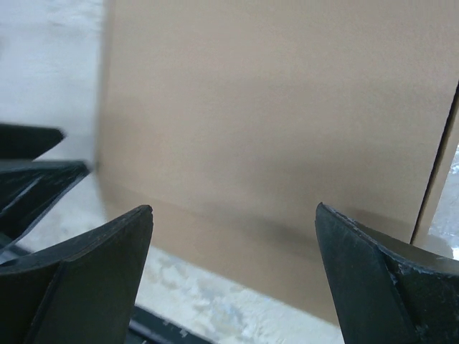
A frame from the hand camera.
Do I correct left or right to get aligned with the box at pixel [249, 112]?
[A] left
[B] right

B

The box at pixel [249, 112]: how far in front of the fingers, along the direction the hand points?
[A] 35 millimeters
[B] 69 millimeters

B

